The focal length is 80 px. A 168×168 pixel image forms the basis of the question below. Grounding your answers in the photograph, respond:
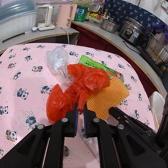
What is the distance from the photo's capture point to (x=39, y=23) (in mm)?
420

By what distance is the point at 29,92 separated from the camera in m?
0.164

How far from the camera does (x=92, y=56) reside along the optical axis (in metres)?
0.320

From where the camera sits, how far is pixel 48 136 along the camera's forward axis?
64mm

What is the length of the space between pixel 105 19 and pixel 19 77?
2.675 feet

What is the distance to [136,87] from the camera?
277 mm

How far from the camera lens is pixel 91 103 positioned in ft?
0.590

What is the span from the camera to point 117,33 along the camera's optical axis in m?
0.748

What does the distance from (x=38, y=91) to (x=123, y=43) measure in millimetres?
658

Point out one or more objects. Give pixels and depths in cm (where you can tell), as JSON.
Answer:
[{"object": "dish box", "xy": [12, 22]}, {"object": "pink panda tablecloth", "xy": [16, 90], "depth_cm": 15.3}, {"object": "crumpled clear plastic wrap", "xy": [58, 62]}, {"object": "white-lined trash bin", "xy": [157, 102]}, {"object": "red plastic bag", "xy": [80, 87], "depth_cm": 14.1}, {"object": "rice cooker", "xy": [132, 31], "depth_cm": 51.3}]

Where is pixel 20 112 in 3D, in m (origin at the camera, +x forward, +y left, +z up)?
(0.129, 0.143, -0.065)

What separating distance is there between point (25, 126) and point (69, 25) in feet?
2.533

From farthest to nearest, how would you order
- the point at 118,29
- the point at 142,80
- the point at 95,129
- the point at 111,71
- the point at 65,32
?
the point at 118,29
the point at 65,32
the point at 142,80
the point at 111,71
the point at 95,129

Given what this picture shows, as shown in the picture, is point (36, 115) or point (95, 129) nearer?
point (95, 129)

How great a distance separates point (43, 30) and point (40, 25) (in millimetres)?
65

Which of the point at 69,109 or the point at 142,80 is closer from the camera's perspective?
the point at 69,109

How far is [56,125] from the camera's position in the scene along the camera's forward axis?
6.8 cm

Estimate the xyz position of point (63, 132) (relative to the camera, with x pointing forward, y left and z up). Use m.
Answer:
(0.063, 0.019, -0.046)
